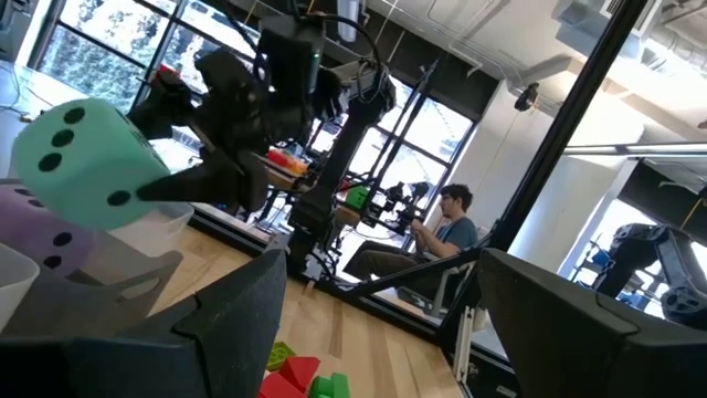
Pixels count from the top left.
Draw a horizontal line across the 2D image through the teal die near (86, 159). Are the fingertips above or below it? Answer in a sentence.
The fingertips appear below the teal die near (86, 159) in the 2D image.

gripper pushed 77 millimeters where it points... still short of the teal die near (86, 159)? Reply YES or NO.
YES

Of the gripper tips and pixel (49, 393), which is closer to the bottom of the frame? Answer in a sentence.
Pixel (49, 393) is closer to the bottom edge than the gripper tips.

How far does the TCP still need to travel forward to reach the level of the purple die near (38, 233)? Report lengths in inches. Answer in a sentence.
Projected onto the approach axis, the distance from the fingertips to the purple die near (38, 233) comes to 8.2 inches.

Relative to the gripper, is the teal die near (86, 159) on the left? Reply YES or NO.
YES

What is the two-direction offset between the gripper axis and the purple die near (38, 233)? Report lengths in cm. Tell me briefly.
The gripper should go 31.2 centimeters left and 8.7 centimeters down.

